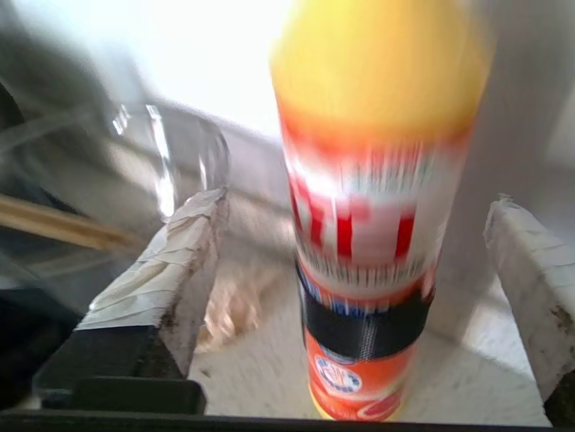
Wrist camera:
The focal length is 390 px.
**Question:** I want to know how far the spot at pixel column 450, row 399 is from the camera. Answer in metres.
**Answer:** About 0.214 m.

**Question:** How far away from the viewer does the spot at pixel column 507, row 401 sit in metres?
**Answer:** About 0.211 m.

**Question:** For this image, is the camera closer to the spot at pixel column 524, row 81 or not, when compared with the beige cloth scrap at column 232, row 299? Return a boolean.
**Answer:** True

